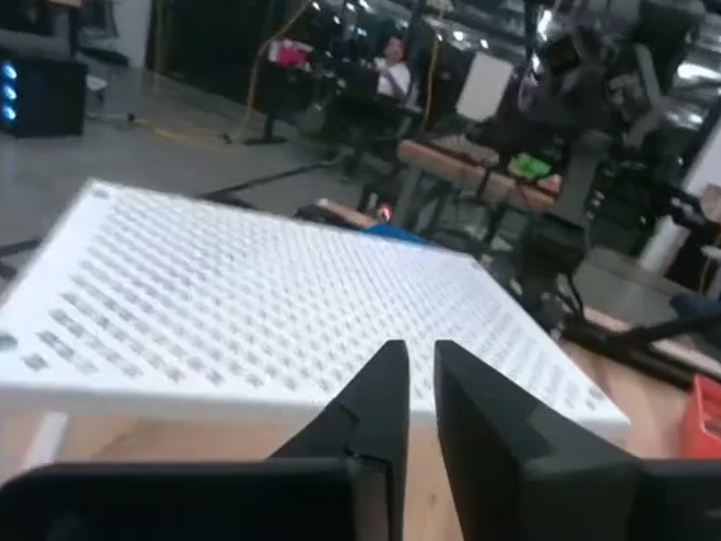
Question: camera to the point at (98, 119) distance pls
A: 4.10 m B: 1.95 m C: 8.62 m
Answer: A: 4.10 m

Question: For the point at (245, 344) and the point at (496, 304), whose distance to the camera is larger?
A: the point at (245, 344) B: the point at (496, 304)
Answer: B: the point at (496, 304)

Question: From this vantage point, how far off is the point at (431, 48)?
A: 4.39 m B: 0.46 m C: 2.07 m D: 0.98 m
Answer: A: 4.39 m

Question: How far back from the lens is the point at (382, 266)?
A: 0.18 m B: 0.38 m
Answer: B: 0.38 m

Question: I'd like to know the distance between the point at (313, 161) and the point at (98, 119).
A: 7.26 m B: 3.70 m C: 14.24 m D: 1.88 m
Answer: D: 1.88 m

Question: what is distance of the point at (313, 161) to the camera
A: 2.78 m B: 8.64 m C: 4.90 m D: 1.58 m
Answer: C: 4.90 m

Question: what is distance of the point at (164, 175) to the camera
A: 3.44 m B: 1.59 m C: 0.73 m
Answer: A: 3.44 m

